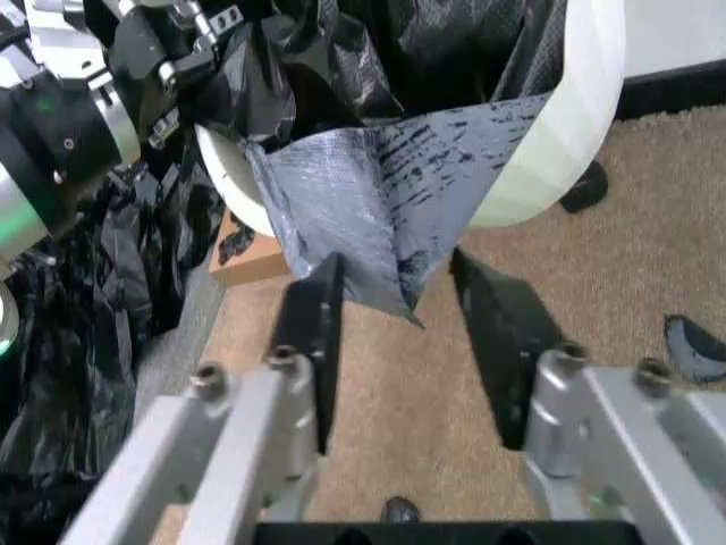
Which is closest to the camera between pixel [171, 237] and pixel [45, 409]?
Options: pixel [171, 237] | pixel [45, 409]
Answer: pixel [45, 409]
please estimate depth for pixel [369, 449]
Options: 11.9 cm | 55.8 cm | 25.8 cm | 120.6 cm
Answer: 55.8 cm
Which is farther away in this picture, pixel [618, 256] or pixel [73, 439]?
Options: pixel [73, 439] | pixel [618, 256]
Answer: pixel [73, 439]
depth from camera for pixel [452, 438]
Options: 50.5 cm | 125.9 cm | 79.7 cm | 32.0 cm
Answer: 50.5 cm
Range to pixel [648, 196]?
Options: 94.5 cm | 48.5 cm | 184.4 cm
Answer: 48.5 cm
